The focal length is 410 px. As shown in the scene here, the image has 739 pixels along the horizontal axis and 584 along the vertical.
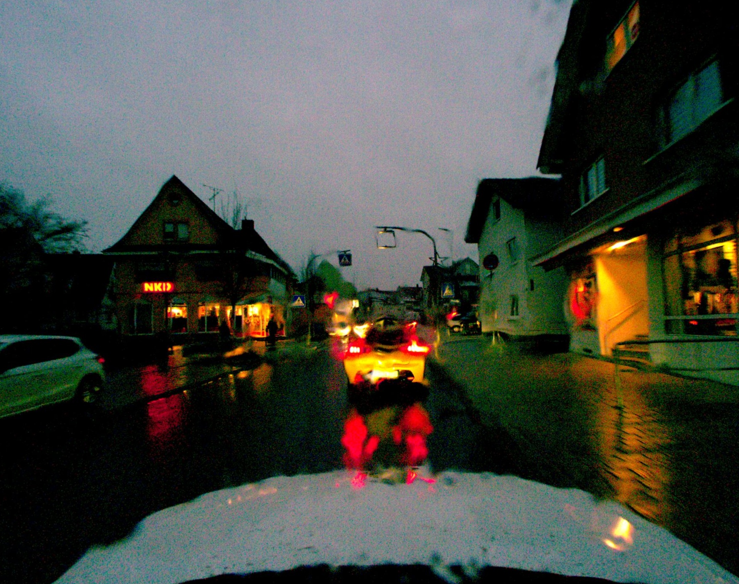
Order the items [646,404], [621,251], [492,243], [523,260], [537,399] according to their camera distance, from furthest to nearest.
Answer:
[492,243]
[523,260]
[621,251]
[537,399]
[646,404]

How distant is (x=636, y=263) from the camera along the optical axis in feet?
36.3

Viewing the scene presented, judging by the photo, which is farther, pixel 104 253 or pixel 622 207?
pixel 104 253

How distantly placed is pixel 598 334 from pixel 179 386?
11.5 metres

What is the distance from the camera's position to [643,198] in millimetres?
7618

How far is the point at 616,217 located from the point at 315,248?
20105 mm

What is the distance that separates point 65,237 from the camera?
45.7 feet

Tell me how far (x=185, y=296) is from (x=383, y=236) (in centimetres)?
1954

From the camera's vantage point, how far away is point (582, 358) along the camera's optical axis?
11944 mm

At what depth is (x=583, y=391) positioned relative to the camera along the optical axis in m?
7.23

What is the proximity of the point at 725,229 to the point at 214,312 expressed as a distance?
102 feet

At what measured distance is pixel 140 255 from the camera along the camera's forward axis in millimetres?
32482

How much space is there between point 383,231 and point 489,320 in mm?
9476

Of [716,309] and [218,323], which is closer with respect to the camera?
[716,309]

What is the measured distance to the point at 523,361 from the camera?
40.1 feet

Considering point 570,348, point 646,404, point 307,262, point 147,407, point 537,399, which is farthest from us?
point 307,262

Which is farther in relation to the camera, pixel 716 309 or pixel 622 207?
pixel 622 207

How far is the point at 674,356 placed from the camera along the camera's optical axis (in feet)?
27.8

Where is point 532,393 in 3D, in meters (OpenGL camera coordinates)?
(3.02, -1.86, -7.45)

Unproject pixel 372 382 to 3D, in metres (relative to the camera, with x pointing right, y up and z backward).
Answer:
(0.05, -1.79, -8.11)

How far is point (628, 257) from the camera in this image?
440 inches

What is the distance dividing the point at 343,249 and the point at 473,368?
16346 mm

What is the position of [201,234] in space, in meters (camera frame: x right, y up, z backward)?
(-13.20, 4.32, -32.97)
